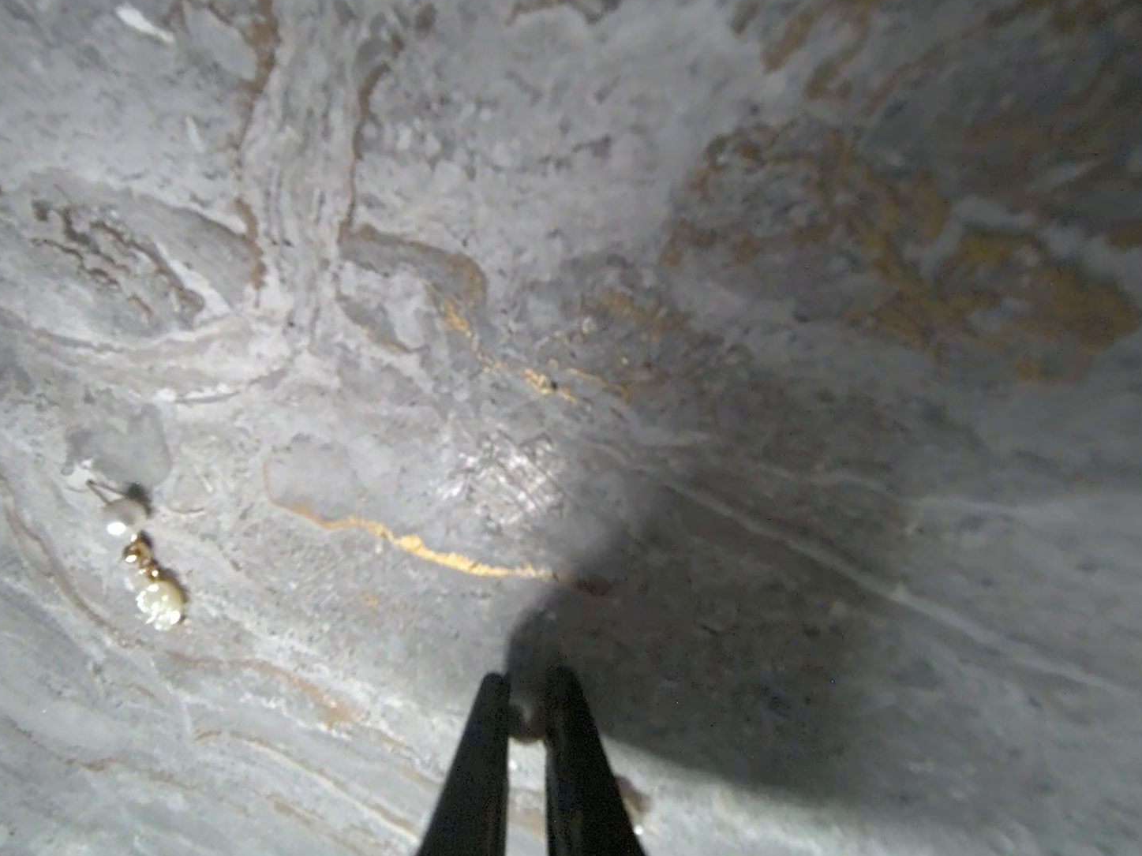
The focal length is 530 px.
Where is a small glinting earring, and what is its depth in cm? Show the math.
Position in the image: (124, 515)
Endpoints: (116, 490), (171, 628)
Apparent size = √((171 − 116)² + (628 − 490)²) = 149 px
Actual size ≈ 3.2 cm
Distance from the camera = focal length × actual size / apparent size = 530 × 3.2 / 149 = 11.4 cm
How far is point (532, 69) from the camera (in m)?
0.069
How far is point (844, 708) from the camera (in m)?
0.081
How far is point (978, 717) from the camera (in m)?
0.075
